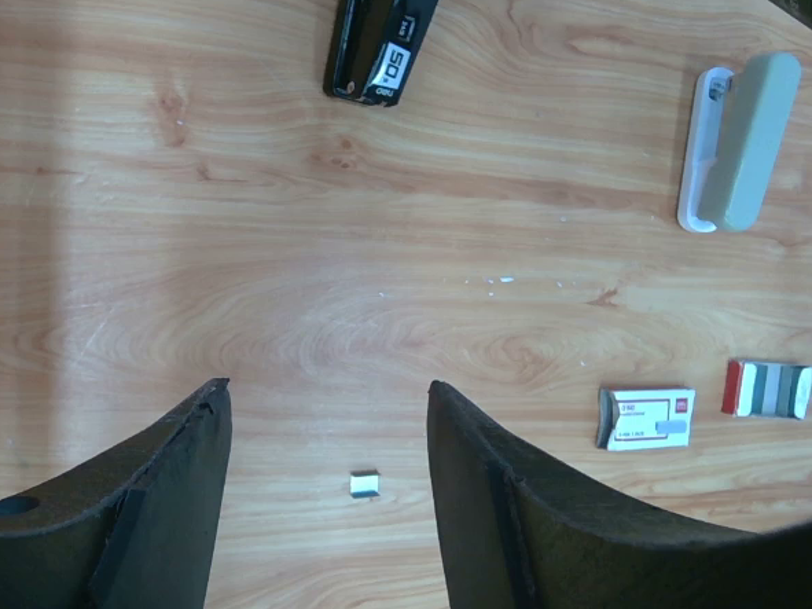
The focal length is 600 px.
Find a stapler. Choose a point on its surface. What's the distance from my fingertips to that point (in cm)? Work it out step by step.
Where the fingertips would meet: pixel (328, 390), depth ~ 14.9 cm
Stapler: pixel (385, 11), depth ~ 27.4 cm
Ahead = object depth - fingertip depth = 27.4 - 14.9 = 12.5 cm
Right of the fingertips ~ 2.5 cm
Down from the fingertips ~ -16.1 cm
Total distance = sqrt(ahead**2 + right**2 + down**2) = sqrt(12.5**2 + 2.5**2 + (-16.1)**2) = 20.5 cm
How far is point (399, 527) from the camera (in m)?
0.351
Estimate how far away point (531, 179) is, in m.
0.357
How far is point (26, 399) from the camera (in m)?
0.287
